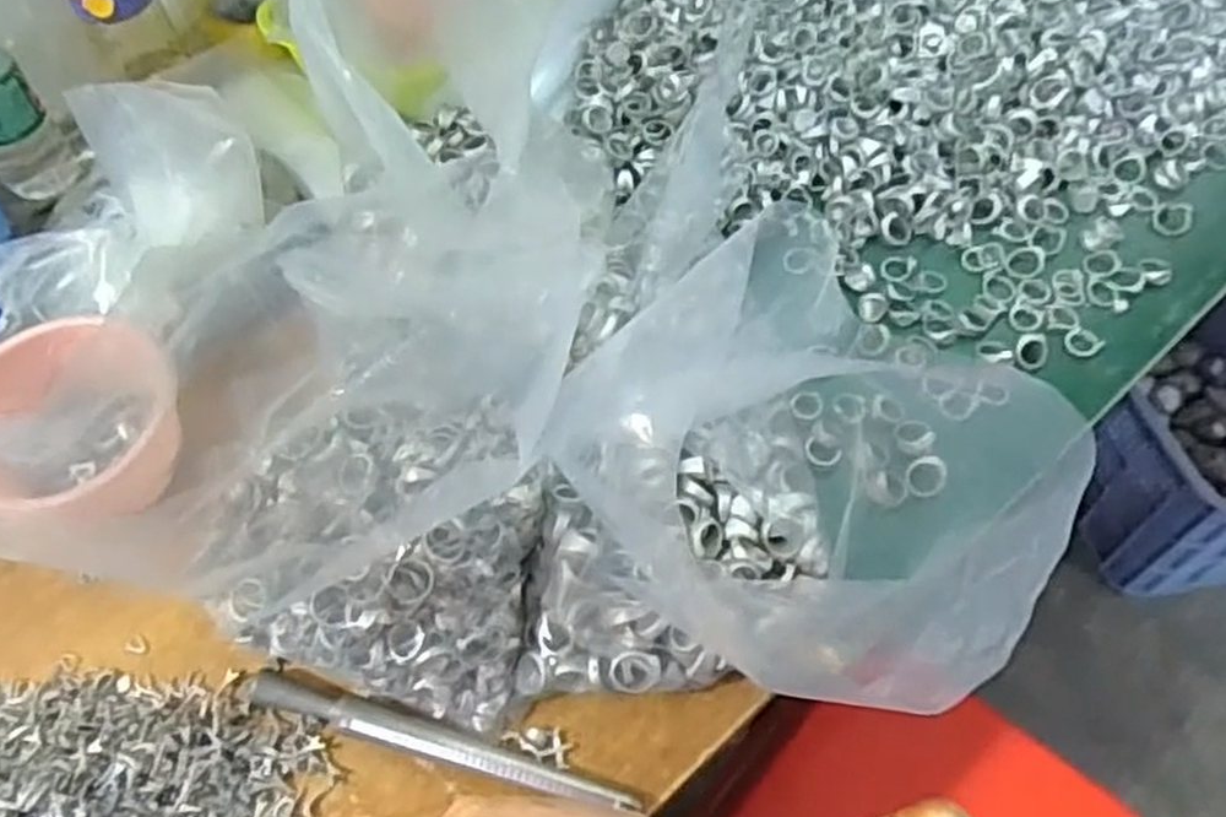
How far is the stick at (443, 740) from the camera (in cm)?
56.0
